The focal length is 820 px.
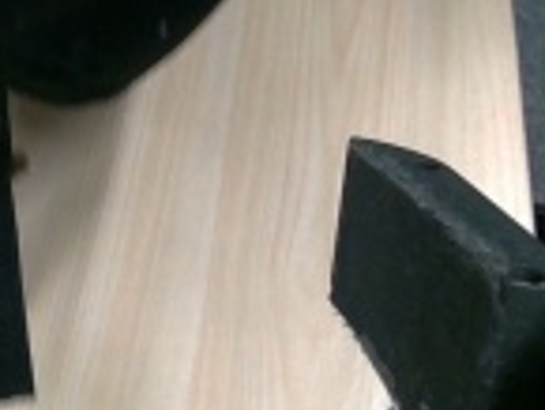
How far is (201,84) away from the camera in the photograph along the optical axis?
1.040 feet

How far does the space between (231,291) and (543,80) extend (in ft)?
3.43

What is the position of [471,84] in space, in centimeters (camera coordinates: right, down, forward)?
(7.4, -4.7, 33.4)

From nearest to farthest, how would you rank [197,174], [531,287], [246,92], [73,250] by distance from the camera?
1. [531,287]
2. [73,250]
3. [197,174]
4. [246,92]

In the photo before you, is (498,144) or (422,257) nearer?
(422,257)

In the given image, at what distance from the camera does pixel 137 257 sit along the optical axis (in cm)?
27.5

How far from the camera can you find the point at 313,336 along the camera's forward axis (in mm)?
271

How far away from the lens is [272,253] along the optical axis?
11.17 inches

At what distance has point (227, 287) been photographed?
27.5 centimetres

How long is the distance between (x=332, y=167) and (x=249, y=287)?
0.06m

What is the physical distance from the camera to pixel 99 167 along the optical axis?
29.1 cm

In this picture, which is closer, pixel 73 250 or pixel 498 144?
pixel 73 250

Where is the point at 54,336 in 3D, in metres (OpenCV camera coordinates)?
(-0.070, 0.042, 0.257)

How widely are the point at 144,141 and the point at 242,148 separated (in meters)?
0.04

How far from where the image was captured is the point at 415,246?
0.09 metres

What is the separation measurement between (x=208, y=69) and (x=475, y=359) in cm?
25.2

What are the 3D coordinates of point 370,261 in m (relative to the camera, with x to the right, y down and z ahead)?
(0.011, 0.007, 0.104)

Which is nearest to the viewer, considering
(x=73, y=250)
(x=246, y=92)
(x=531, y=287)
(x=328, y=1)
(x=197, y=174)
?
(x=531, y=287)

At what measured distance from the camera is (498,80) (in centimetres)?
33.6

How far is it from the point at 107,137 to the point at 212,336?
85 mm

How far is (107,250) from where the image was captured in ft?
0.90

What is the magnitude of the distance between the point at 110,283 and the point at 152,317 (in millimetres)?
18

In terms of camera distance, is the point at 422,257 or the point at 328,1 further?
the point at 328,1
